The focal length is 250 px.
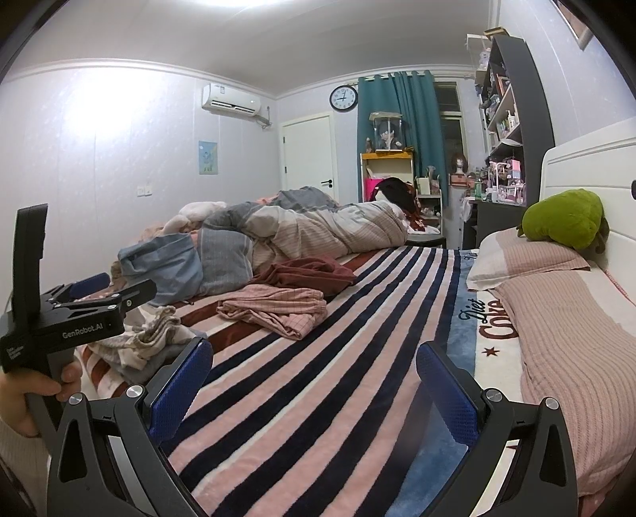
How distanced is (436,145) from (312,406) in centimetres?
298.8

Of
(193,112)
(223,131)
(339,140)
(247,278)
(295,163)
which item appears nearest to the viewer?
(247,278)

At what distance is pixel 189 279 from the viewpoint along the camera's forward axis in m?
0.712

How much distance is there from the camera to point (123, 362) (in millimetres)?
316

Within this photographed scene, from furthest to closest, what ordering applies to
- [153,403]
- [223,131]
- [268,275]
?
[223,131] > [268,275] > [153,403]

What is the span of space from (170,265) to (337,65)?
3218mm

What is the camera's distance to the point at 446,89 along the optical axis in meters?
2.104

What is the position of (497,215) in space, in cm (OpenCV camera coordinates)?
(107.9, -32.0, 109.8)

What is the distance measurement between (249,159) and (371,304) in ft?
10.178

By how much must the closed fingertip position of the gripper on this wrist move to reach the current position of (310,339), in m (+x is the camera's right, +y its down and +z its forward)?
(-0.005, 0.110, 0.385)

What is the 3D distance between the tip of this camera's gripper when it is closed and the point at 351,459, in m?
0.224

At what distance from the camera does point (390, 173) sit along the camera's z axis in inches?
106.38

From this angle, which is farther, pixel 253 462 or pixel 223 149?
pixel 223 149

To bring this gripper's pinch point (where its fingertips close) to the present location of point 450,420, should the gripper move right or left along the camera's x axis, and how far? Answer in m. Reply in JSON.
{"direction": "right", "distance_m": 0.056}

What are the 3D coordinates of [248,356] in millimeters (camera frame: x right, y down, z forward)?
(-127, 169, 454)

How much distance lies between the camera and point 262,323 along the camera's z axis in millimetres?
563

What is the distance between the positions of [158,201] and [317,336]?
2381 millimetres

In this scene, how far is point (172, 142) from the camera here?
6.803ft

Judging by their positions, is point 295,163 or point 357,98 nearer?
point 357,98

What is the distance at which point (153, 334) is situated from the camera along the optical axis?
0.378 meters

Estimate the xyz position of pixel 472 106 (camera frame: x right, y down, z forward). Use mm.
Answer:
(1945, -2000, 1992)

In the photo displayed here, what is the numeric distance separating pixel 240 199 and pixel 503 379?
325.6 cm

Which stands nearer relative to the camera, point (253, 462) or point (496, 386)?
point (253, 462)

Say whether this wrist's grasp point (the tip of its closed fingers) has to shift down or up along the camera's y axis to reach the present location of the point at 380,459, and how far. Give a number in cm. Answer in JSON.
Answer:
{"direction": "down", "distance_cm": 19.4}

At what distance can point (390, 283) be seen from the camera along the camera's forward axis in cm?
81.2

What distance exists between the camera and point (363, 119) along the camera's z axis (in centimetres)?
267.7

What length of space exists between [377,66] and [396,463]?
3.626 meters
